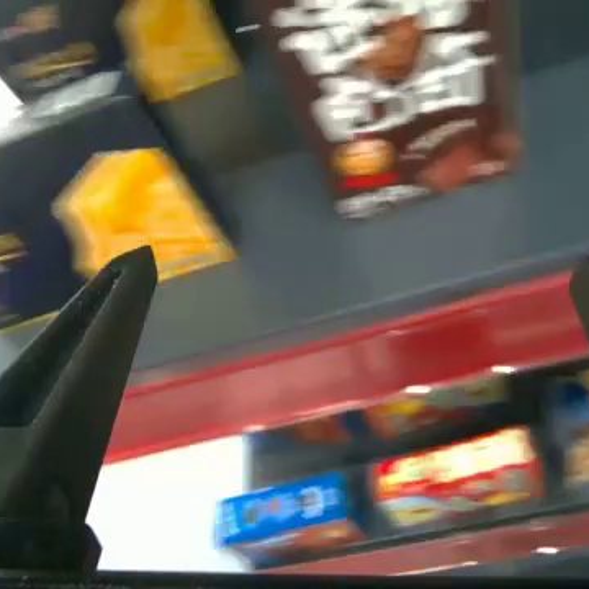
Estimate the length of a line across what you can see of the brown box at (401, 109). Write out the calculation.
True size ~ 9.7 cm
Edge pixels: (295, 109), (512, 109)
Size in the image = 512 - 295 = 217 px
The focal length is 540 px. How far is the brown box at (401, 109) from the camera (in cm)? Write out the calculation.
Distance = focal length * true size / size in the image = 540 * 9.7 / 217 = 24.1 cm
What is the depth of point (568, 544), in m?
0.58
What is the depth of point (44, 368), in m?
0.09
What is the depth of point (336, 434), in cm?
68.0
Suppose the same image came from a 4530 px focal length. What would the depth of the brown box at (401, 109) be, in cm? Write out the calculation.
Distance = focal length * true size / size in the image = 4530 * 9.7 / 217 = 202.5 cm
